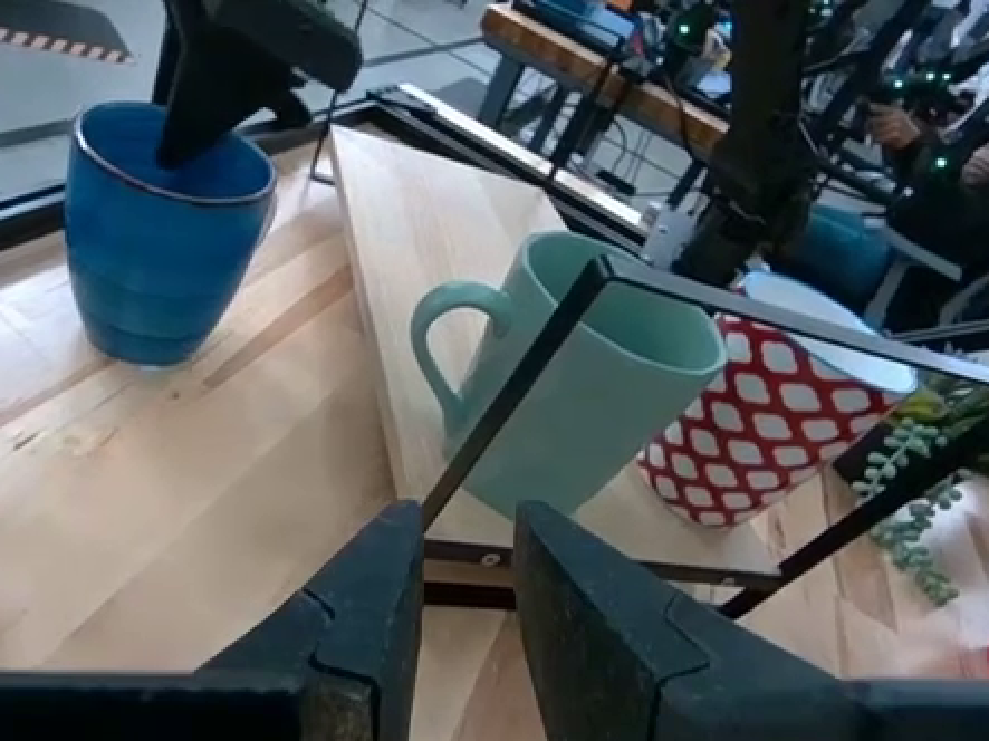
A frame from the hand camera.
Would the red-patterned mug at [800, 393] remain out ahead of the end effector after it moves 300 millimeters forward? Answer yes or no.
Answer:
No
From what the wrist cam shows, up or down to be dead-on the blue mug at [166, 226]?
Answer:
up
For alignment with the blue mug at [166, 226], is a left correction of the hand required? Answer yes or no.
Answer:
Yes
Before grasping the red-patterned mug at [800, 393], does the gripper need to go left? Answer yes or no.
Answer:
No
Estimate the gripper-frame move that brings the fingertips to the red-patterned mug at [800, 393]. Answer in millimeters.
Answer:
right 146, down 39, forward 179
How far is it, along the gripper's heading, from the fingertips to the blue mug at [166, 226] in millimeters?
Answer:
213
